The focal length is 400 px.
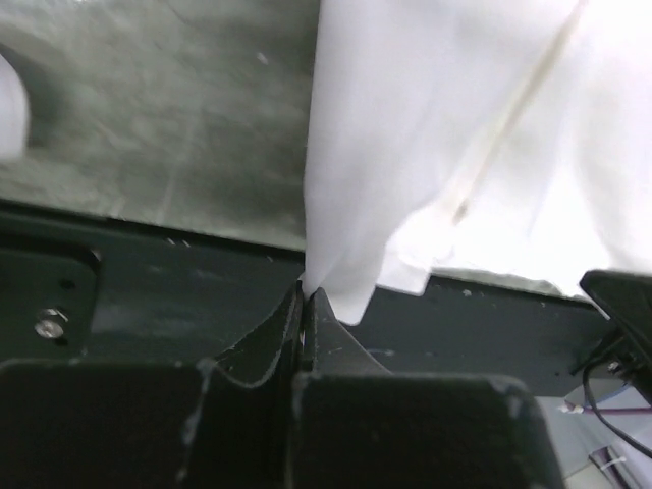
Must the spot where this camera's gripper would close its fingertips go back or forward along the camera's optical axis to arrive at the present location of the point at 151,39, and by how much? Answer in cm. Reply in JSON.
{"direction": "back", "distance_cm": 2.2}

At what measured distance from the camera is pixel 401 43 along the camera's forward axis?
0.145m

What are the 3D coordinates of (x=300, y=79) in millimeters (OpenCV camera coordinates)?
(-9, -62, 147)

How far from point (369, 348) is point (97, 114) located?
0.677 feet

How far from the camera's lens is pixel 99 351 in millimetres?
206

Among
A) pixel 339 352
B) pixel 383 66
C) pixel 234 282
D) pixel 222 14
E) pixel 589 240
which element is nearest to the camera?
pixel 339 352

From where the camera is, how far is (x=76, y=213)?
0.533 ft

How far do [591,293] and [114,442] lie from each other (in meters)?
0.274

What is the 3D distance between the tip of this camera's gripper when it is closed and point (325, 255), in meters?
0.045

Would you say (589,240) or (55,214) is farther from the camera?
(589,240)

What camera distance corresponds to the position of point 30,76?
126 mm

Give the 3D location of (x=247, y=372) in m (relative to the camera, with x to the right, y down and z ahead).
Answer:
(-0.014, 0.023, 0.072)

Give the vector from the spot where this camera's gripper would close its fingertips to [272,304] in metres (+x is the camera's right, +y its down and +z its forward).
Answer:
(-0.023, 0.014, 0.070)

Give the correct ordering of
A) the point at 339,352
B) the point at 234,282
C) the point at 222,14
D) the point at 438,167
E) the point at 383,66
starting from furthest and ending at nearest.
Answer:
1. the point at 234,282
2. the point at 438,167
3. the point at 383,66
4. the point at 222,14
5. the point at 339,352

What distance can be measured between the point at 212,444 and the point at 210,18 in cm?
13.0

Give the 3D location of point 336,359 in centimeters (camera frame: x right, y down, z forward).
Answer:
(0.2, 2.3, 8.2)

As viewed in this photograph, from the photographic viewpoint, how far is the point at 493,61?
0.158 m

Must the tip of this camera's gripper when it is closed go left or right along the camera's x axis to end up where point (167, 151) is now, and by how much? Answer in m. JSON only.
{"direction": "left", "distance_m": 0.054}

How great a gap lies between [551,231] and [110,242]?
233 mm

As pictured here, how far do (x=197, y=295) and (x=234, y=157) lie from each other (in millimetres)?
79

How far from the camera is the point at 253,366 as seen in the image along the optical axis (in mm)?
76

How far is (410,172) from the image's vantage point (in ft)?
0.591

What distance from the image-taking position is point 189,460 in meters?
0.034

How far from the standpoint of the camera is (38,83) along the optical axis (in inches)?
5.02

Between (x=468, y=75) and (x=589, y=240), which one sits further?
(x=589, y=240)

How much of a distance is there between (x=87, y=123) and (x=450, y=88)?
0.452 feet
